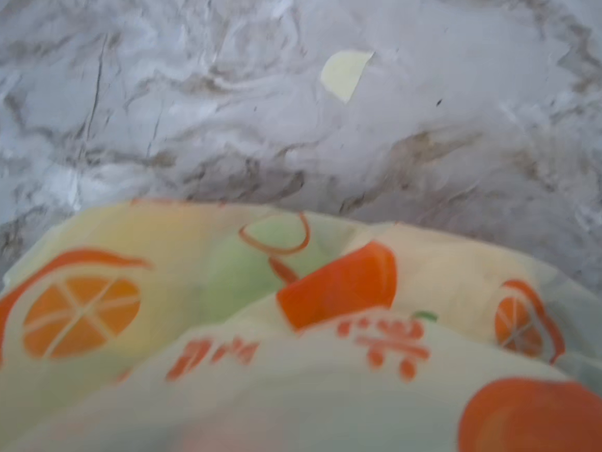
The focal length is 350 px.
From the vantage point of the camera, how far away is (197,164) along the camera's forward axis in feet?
0.85

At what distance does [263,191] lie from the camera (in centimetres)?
23.9

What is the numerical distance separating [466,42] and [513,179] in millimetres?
94

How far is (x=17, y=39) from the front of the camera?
34.7 cm

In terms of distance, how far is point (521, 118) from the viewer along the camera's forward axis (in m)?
0.19

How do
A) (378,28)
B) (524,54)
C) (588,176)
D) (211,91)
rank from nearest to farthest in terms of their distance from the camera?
(588,176) < (524,54) < (378,28) < (211,91)

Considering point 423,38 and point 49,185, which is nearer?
point 423,38

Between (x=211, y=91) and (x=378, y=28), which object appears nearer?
(x=378, y=28)

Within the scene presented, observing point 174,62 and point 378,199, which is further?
point 174,62

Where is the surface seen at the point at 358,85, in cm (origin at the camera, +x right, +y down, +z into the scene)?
(4.0, -9.1, 23.1)

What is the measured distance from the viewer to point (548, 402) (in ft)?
0.26

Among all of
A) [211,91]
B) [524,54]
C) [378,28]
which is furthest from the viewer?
[211,91]

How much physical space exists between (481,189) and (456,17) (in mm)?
117

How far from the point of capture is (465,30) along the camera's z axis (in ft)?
0.70

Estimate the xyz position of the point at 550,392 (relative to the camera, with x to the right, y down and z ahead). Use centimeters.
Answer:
(6.3, 4.0, 8.2)

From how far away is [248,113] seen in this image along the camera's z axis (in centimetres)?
25.5

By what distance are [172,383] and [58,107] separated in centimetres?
28.4

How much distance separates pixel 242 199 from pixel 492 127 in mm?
168

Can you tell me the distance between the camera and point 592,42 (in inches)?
7.22

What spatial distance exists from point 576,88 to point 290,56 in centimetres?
19.2

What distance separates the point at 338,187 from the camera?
0.729 feet

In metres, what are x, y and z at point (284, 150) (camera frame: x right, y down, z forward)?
(-0.010, -0.048, 0.240)

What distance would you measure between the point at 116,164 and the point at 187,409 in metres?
0.22
